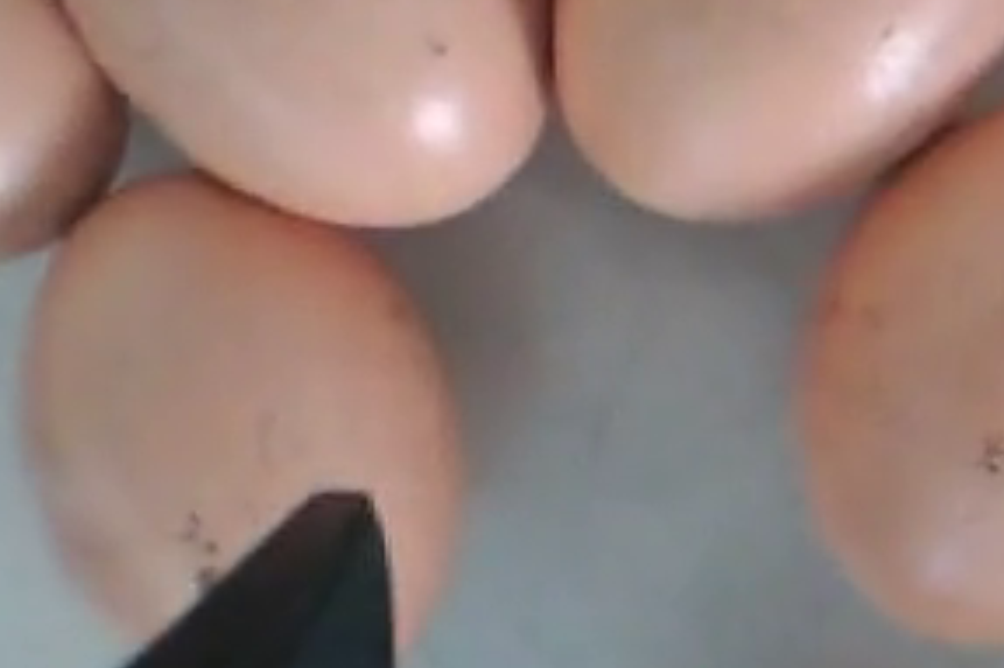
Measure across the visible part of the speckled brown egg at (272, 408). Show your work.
Real size ≈ 4.0 cm
Opposite edges: (25, 405), (452, 411)
Size in the image = √((452 - 25)² + (411 - 405)²) = 427 px
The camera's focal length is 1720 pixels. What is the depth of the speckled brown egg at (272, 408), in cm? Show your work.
Depth = focal length × real size / size in the image = 1720 × 4.0 / 427 = 16.1 cm
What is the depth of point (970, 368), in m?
0.152
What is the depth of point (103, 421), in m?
0.161
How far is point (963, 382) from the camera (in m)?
0.152
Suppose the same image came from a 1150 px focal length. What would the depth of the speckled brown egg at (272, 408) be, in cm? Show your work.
Depth = focal length × real size / size in the image = 1150 × 4.0 / 427 = 10.8 cm
